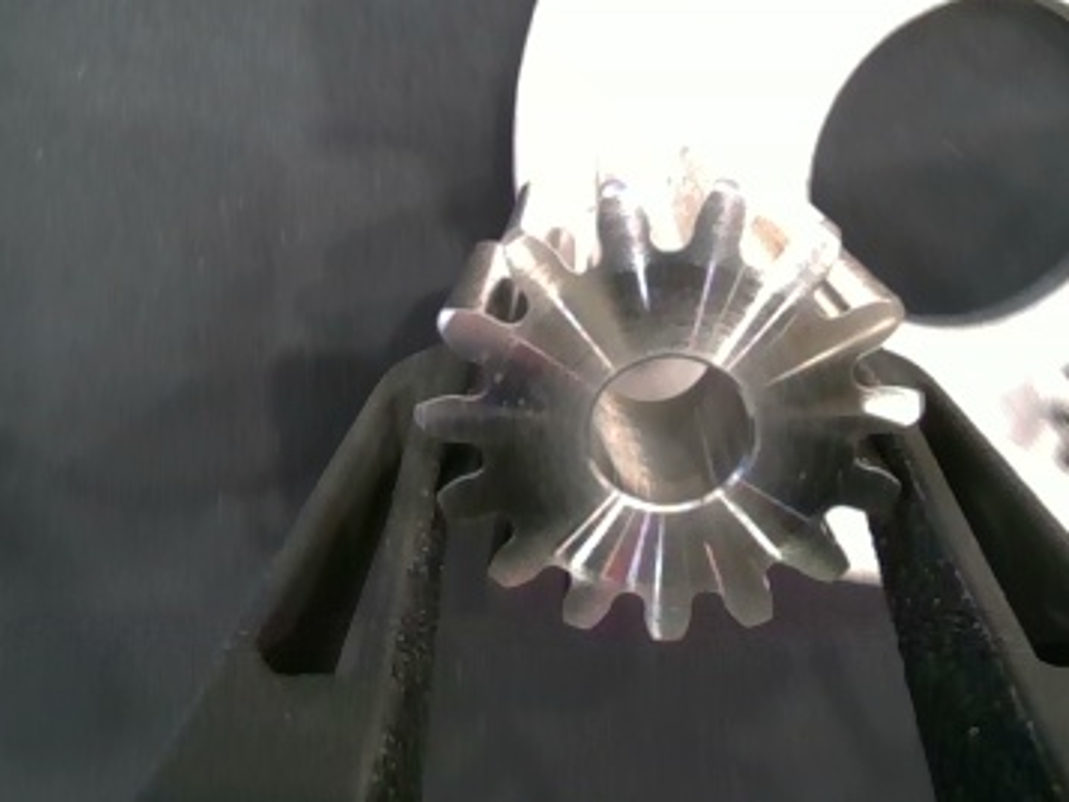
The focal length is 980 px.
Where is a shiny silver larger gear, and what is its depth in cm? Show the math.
Pixel: (714, 393)
Endpoints: (440, 328), (895, 487)
Span in the image = sqrt((895 - 440)^2 + (487 - 328)^2) = 482 px
True span: about 4.9 cm
Distance = focal length * true span / span in the image = 980 * 4.9 / 482 = 10.0 cm
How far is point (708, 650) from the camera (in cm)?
18.0
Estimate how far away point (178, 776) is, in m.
0.068
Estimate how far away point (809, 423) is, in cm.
9.8
